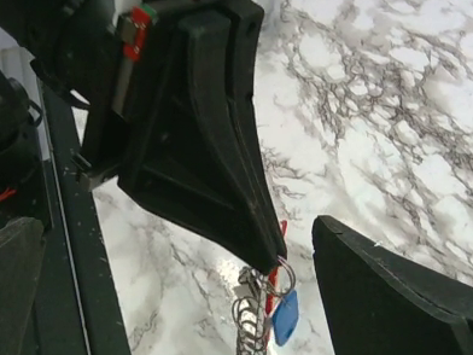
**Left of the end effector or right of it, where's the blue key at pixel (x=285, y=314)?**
Right

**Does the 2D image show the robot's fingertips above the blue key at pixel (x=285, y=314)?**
Yes

